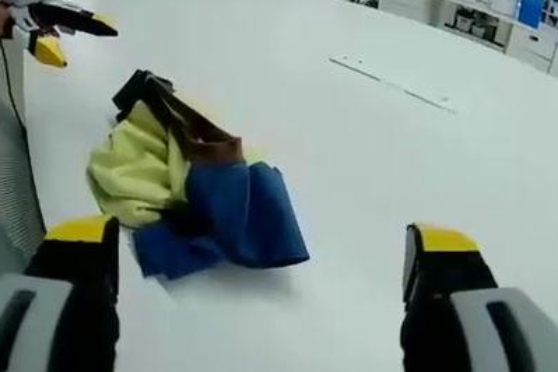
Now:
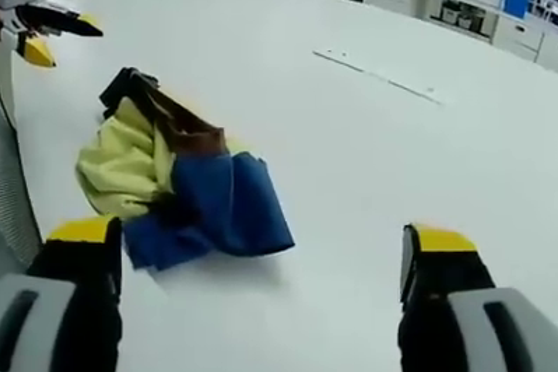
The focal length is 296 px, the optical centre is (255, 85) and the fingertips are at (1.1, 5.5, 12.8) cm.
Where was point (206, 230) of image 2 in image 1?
[219, 240]
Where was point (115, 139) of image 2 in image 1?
[128, 143]
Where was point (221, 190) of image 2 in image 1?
[236, 201]
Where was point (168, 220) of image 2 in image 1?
[180, 228]
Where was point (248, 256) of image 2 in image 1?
[261, 268]
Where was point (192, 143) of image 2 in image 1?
[208, 151]
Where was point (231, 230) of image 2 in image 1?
[245, 240]
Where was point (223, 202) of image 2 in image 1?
[238, 213]
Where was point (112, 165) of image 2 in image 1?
[124, 170]
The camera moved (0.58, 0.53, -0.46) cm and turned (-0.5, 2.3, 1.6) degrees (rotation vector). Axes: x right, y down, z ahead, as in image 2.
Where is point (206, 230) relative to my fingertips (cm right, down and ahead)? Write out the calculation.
In image 1: (219, 240)
Lens distortion: too large to triangulate
Depth ~ 20.3 cm
Right of the camera ~ -3.7 cm
Down from the camera ~ 11.0 cm
From the fingertips = (right, down, depth) - fingertips = (-3.7, 11.0, 20.3) - (1.1, 5.5, 12.8) = (-4.8, 5.5, 7.5) cm
If I closed now, would that point be between the fingertips? no
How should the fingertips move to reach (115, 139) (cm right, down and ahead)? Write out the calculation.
In image 1: (128, 143)
Lens distortion: too large to triangulate
Depth ~ 29.1 cm
Right of the camera ~ -15.2 cm
Down from the camera ~ 5.9 cm
From the fingertips = (right, down, depth) - fingertips = (-15.2, 5.9, 29.1) - (1.1, 5.5, 12.8) = (-16.3, 0.4, 16.3) cm
If I closed now, would that point be between the fingertips? no
